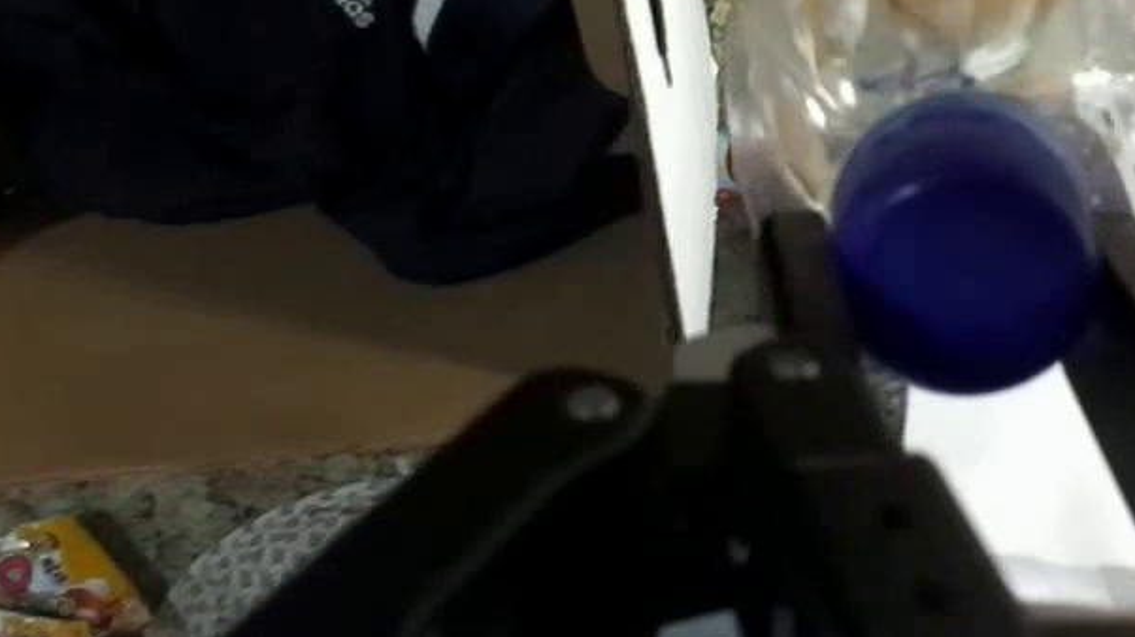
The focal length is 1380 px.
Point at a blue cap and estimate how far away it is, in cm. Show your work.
Location: (958, 210)
Edges: (935, 99), (993, 389)
Span in pixels = sqrt((993 - 935)^2 + (389 - 99)^2) = 296 px
Actual span ≈ 3.4 cm
Distance = focal length * actual span / span in pixels = 1380 * 3.4 / 296 = 15.9 cm
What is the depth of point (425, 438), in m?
0.51
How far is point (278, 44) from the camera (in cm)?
55.0
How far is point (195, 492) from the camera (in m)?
0.71
